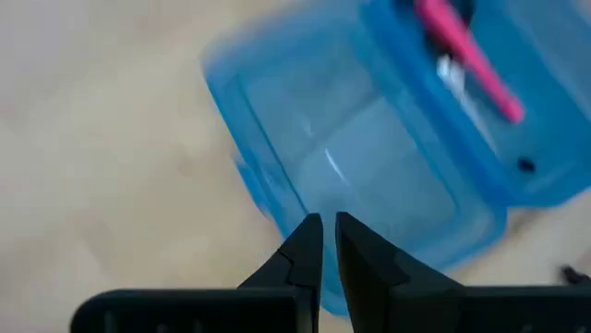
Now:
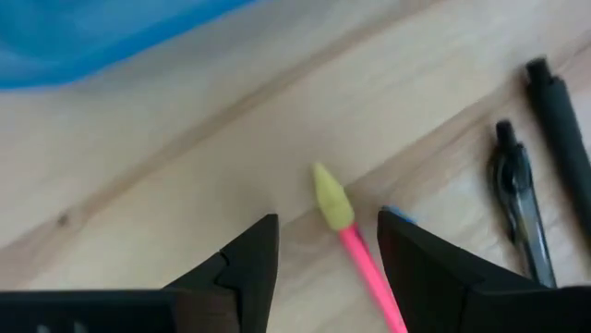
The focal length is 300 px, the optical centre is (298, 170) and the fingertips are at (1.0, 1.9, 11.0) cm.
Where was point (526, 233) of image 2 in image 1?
out of view
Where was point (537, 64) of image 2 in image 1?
[568, 269]
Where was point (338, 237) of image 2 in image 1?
out of view
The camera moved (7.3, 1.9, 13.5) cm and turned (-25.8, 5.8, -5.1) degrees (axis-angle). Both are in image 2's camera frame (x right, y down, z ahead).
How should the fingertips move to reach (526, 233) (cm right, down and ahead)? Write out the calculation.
Match in image 1: out of view, so can't triangulate
Depth by eye ≈ 11.3 cm
Right of the camera = (x - centre x) · depth / focal length = (526 - 298) · 11.3 / 300 = 8.6 cm
Down from the camera = (y - centre y) · depth / focal length = (233 - 170) · 11.3 / 300 = 2.4 cm
From the fingertips = (right, down, depth) - fingertips = (8.6, 2.4, 11.3) - (1.0, 1.9, 11.0) = (7.6, 0.5, 0.3) cm
Between the fingers? no
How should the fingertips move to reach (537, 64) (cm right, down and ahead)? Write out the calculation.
Match in image 1: (568, 269)
Lens distortion: small
Without the rotation = (568, 269) rotated by (25.8, -5.8, 5.1) degrees = (502, 148)
Shift in y = 148 - 64 = 84 px
Pixels from centre = 148 - 170 = -22 px
Depth = (focal length · move down - pixels from centre · move ahead) / shift = (300 · 1.9 - (-22) · 13.5) / 84 = (570 - (-297)) / 84 = 867 / 84 = 10.3 cm
Right of the camera = (x - centre x) · depth / focal length = (537 - 298) · 10.3 / 300 = 8.2 cm
Down from the camera = (y - centre y) · depth / focal length = (64 - 170) · 10.3 / 300 = -3.6 cm
From the fingertips = (right, down, depth) - fingertips = (8.2, -3.6, 10.3) - (1.0, 1.9, 11.0) = (7.2, -5.5, -0.7) cm
Between the fingers? no
